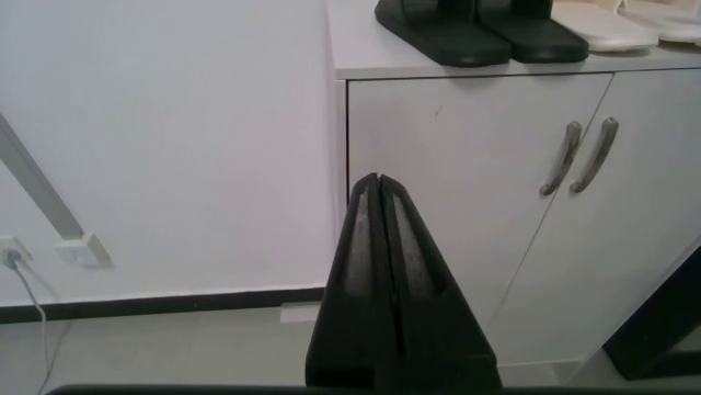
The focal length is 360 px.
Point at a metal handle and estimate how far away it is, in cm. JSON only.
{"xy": [609, 126], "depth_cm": 35.2}
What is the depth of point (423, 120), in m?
0.338
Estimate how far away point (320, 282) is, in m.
0.891
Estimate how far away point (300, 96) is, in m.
0.597
